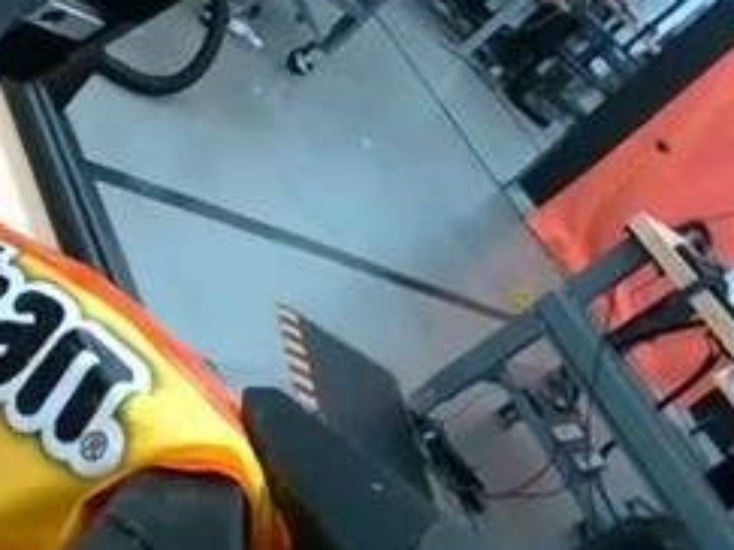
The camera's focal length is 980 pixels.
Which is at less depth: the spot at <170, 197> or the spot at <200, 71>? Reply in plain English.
When the spot at <170, 197> and the spot at <200, 71> are compared by distance to the camera, the closer is the spot at <170, 197>.

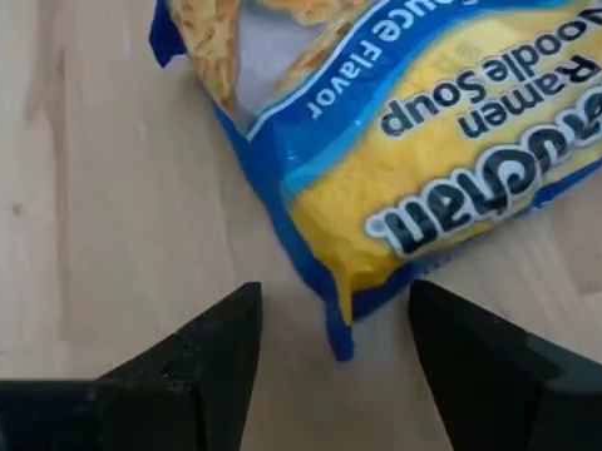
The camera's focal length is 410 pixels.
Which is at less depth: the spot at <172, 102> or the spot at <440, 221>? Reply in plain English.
When the spot at <172, 102> and the spot at <440, 221> are compared by distance to the camera, the closer is the spot at <440, 221>.

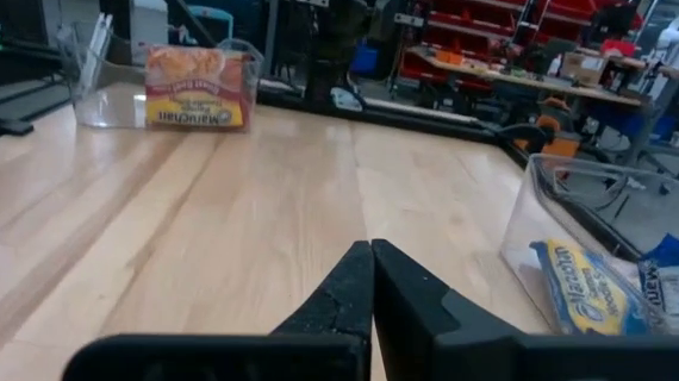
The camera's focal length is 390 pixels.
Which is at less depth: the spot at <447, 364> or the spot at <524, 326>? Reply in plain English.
When the spot at <447, 364> and the spot at <524, 326> are compared by distance to the camera, the closer is the spot at <447, 364>.

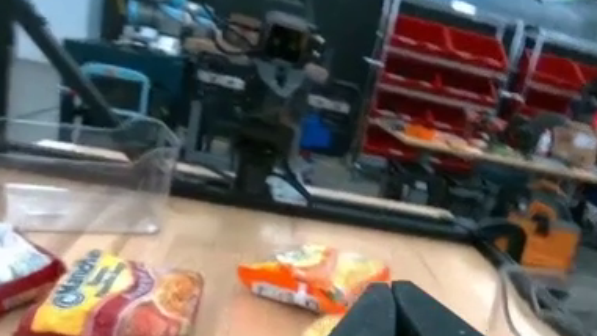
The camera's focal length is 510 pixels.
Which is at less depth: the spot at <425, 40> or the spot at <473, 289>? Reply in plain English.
When the spot at <425, 40> and the spot at <473, 289> are compared by distance to the camera, the closer is the spot at <473, 289>.

